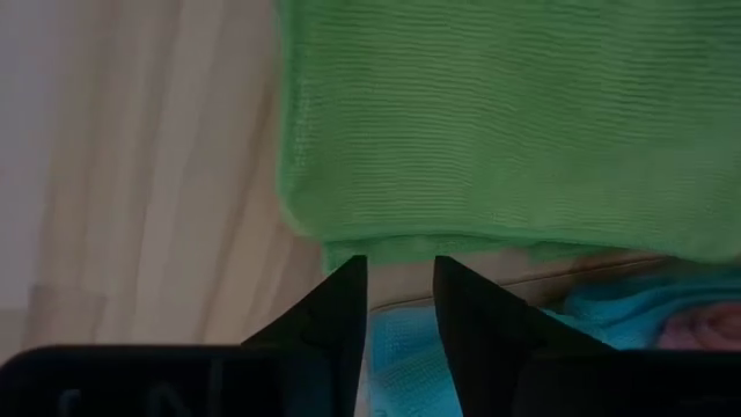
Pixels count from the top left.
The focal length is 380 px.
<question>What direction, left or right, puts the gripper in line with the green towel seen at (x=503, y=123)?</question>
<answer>right</answer>
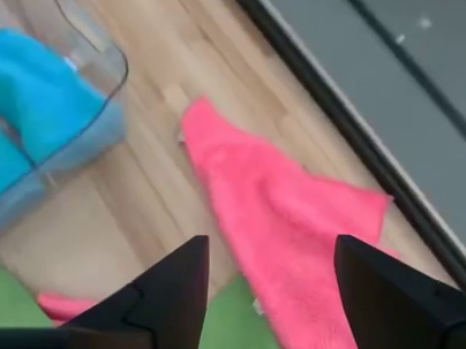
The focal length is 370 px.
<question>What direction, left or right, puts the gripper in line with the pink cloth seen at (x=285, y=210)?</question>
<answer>right</answer>
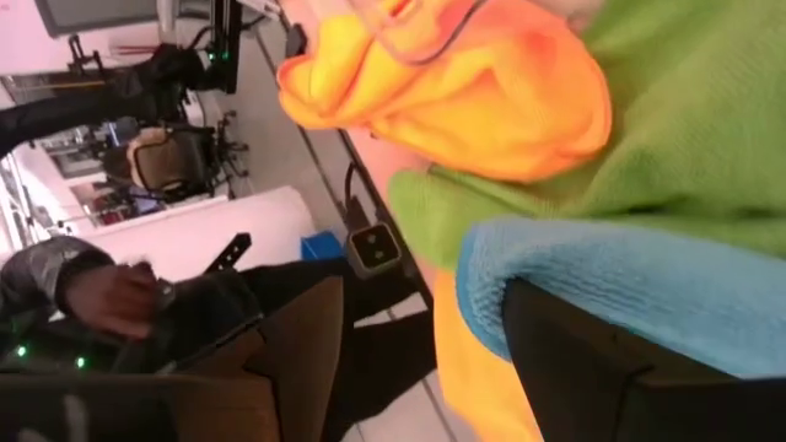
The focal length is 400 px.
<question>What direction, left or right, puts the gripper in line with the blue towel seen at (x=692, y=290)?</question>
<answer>right</answer>
